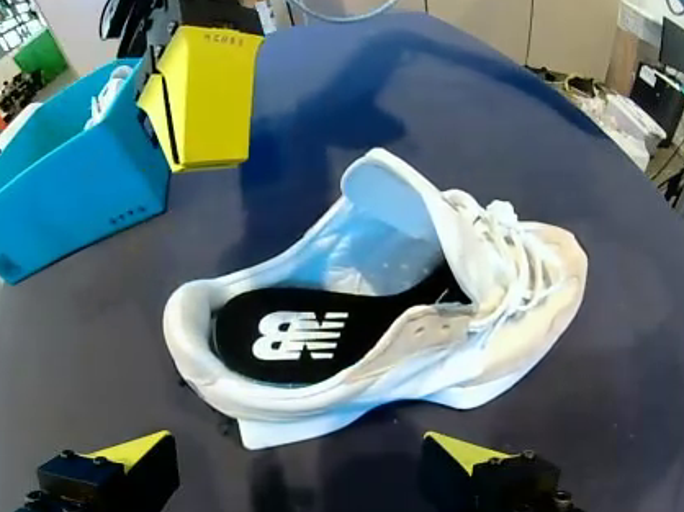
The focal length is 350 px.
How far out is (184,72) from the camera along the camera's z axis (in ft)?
0.248

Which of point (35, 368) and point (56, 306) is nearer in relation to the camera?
point (35, 368)

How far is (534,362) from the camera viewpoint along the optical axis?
0.195m

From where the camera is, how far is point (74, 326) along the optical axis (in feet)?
0.931

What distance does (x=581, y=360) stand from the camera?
8.62 inches

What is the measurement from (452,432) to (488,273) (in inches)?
4.64

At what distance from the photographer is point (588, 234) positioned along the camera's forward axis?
0.954ft

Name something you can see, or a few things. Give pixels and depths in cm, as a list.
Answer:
- sneaker [385,309]: 20.3 cm
- dark insole [279,336]: 17.7 cm

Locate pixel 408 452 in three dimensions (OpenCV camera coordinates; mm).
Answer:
(47, 126, 198)

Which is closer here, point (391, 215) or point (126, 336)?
point (391, 215)

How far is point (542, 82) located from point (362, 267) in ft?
1.875

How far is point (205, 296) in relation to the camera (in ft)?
0.526

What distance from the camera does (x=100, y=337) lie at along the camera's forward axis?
10.68 inches

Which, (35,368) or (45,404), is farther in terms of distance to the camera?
(35,368)

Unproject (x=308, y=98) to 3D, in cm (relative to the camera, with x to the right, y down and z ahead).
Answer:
(-4.4, -23.8, 48.2)

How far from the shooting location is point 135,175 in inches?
12.46

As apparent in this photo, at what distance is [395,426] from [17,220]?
0.462 meters

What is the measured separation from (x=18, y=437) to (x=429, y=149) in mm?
564
